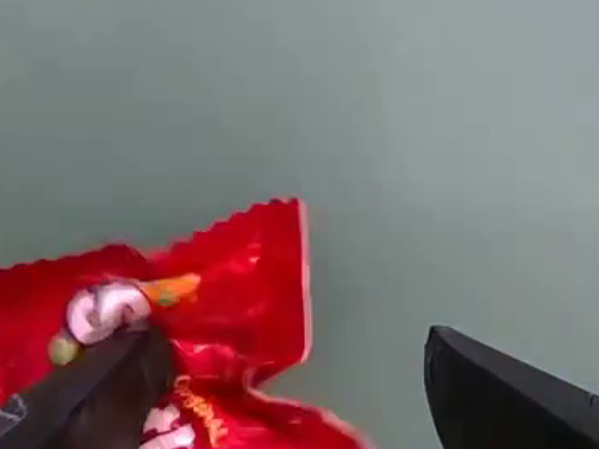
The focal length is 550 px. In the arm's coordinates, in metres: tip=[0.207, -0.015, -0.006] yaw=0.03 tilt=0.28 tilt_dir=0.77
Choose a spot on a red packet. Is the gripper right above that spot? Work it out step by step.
Red packet: pixel (199, 385)
Going straight down, the gripper lands at: (297, 358)
Error right in the picture: about -0.019 m
Error up in the picture: about -0.004 m
Picture right, in the arm's axes = (cos(yaw), sin(yaw)) = (cos(0.03), sin(0.03)) = (1.000, 0.030)
Picture up, in the arm's axes = (-sin(yaw), cos(yaw)) = (-0.030, 1.000)
Move = error right * picture right + error up * picture up = -0.019 * (1.000, 0.030) + (-0.004) * (-0.030, 1.000) = (-0.019, -0.005) m
New position = tip + move = (0.207, -0.015) + (-0.019, -0.005) = (0.188, -0.020) m
Distance to move = sqrt((-0.019)^2 + (-0.005)^2) = 0.01965 m
Lined up (within 0.02 m)? 0.01965 < 0.02, so yes
